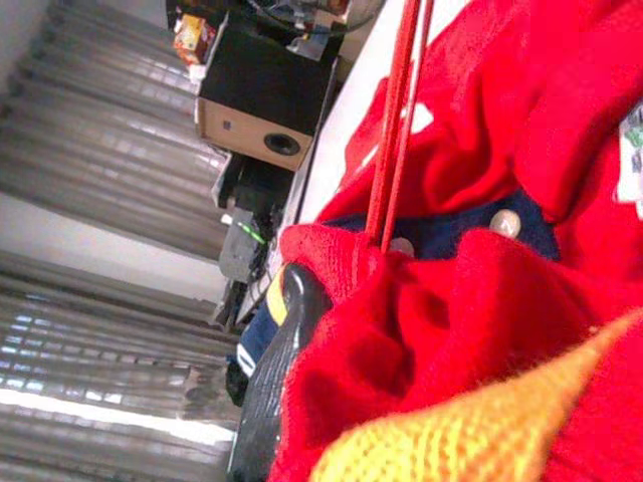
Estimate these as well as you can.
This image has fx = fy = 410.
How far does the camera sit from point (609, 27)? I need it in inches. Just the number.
6.1
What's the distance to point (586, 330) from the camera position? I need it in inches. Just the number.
3.5
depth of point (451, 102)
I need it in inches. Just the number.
8.8
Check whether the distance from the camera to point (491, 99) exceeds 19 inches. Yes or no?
No
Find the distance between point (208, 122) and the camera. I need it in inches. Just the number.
47.7
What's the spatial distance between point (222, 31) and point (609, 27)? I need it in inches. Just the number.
46.9
